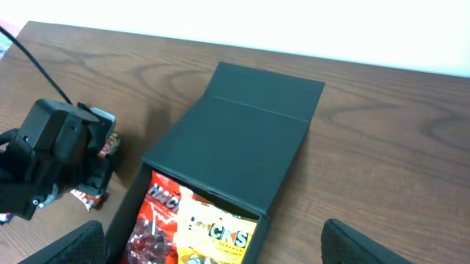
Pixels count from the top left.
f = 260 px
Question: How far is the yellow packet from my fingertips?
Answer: Roughly 27.5 cm

